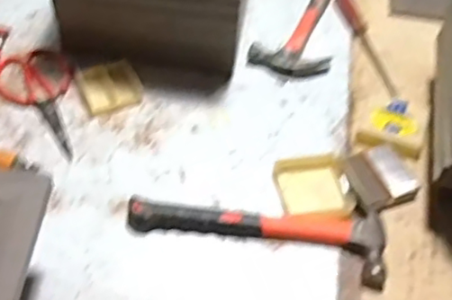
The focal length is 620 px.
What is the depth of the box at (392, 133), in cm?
72.8
